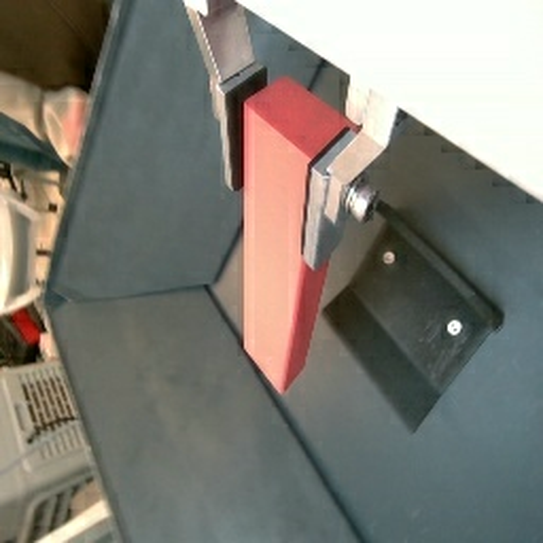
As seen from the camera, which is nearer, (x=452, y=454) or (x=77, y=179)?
(x=452, y=454)

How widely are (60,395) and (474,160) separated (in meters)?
1.15

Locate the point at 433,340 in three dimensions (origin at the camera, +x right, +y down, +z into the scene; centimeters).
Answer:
(15.9, 4.9, 31.1)

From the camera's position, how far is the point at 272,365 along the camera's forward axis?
219mm

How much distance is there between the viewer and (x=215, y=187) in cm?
43.5

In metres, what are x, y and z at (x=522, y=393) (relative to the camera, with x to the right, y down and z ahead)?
(0.217, 0.077, 0.276)

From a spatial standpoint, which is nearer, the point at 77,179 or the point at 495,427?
the point at 495,427

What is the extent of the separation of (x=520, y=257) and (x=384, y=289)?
114 millimetres

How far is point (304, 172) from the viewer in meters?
0.12

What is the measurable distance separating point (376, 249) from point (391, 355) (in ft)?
0.27

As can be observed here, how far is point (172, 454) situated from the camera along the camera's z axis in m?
0.40

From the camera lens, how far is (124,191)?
44.0cm

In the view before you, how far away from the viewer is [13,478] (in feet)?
2.65

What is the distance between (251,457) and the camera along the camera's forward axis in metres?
0.39

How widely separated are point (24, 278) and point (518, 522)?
170.5 cm

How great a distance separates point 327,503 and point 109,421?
10.89 inches

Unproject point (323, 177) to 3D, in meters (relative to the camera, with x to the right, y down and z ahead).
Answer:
(0.019, -0.023, 0.110)

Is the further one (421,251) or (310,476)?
(310,476)

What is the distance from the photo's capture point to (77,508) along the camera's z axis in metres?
0.69

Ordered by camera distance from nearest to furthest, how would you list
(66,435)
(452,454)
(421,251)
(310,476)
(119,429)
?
(421,251)
(452,454)
(310,476)
(119,429)
(66,435)

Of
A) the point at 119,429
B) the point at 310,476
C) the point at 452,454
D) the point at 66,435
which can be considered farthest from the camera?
the point at 66,435

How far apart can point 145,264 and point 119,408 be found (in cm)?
15.0

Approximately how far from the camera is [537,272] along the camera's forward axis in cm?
27.1
